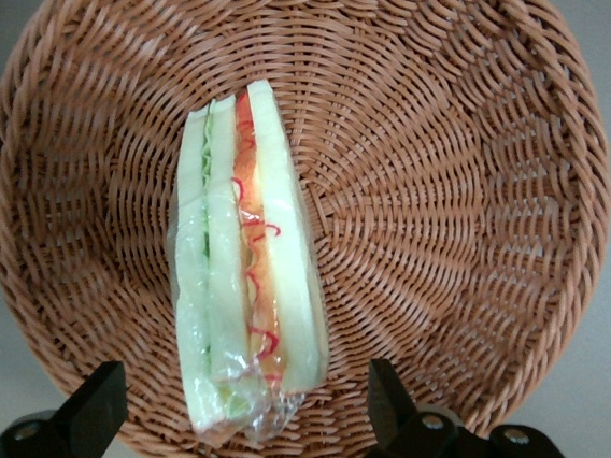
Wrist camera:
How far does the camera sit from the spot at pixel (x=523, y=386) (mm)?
208 millimeters
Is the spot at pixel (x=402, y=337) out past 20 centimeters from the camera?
yes
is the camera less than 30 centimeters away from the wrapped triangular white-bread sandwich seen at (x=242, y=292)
yes
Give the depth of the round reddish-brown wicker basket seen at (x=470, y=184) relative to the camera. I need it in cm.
23 centimeters
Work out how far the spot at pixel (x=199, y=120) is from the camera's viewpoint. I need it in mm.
205 millimeters
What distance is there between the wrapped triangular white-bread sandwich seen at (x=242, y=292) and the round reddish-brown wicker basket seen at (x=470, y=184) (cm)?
15 centimeters
